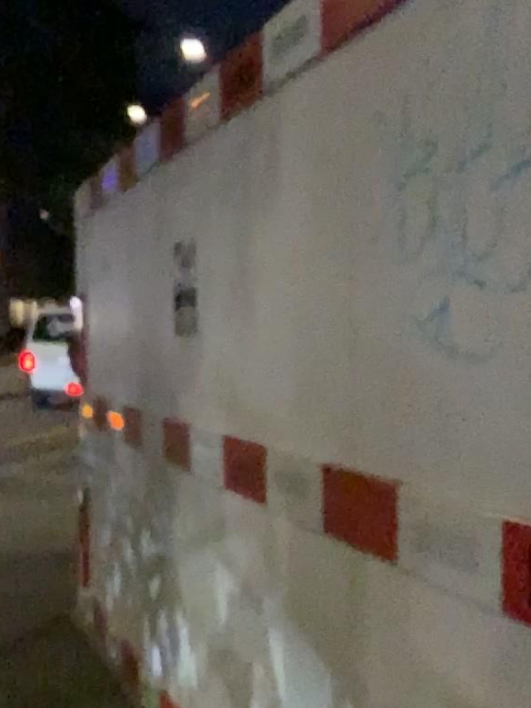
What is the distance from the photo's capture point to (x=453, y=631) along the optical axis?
243cm

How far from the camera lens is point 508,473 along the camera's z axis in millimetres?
2207

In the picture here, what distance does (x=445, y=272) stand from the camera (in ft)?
8.08

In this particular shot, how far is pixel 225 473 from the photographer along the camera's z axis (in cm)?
413

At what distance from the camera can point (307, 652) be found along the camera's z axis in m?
3.34

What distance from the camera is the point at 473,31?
91.1 inches

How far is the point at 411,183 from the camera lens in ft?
8.59

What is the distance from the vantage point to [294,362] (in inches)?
136

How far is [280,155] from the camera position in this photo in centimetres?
356
